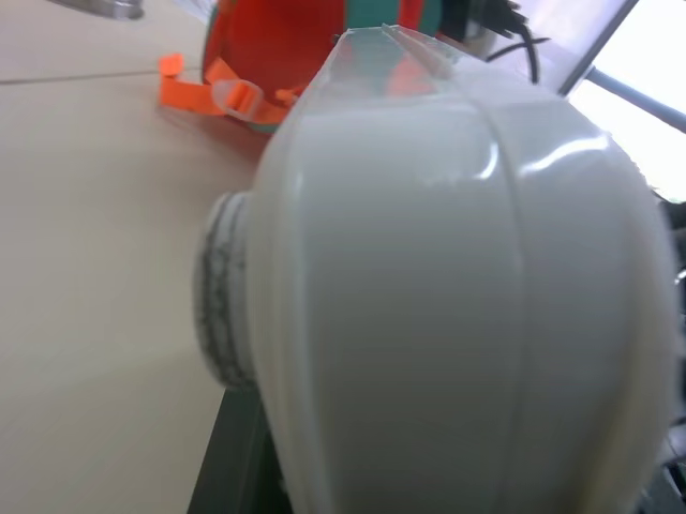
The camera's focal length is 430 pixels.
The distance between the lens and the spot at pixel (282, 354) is 64 millimetres.
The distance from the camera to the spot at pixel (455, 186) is 64 millimetres.
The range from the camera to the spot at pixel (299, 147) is 70 millimetres.
